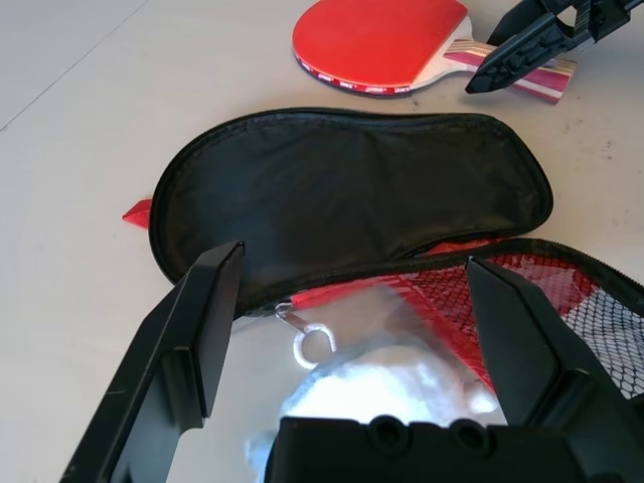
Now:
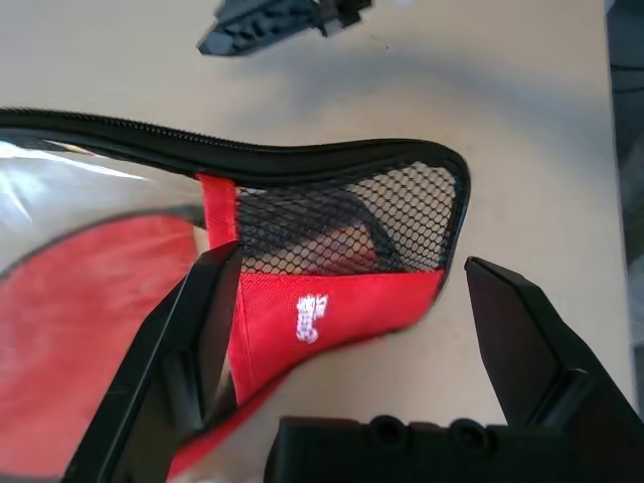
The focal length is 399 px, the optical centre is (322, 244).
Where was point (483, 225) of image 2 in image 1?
[586, 165]
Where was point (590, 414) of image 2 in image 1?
on the gripper
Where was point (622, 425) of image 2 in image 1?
on the gripper
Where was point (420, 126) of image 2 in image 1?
hidden
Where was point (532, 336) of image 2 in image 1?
on the gripper
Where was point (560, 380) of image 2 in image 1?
on the gripper
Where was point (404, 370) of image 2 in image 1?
hidden
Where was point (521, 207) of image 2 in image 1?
[629, 150]
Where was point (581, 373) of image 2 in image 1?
on the gripper
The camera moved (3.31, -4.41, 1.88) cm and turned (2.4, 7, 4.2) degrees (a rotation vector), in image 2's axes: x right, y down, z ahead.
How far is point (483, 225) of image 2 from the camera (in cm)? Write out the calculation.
In image 1: (586, 165)
Lens distortion: small
With the camera's turn undone = (586, 165) rotated by (-2.4, -7, -4.2) degrees = (514, 171)
Parallax in y = 171 - 225 = -54 px
Pixels from centre = 171 - 244 = -73 px
Depth = (focal length × move down - pixels from centre × move ahead) / parallax = (399 × (-4.41) - (-73) × 1.88) / (-54) = (-1759.59 - (-137.24)) / (-54) = -1622.35 / (-54) = 30.0 cm
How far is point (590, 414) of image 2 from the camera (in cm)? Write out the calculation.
In image 1: it moves with the camera, so can't triangulate
Depth ≈ 7.4 cm
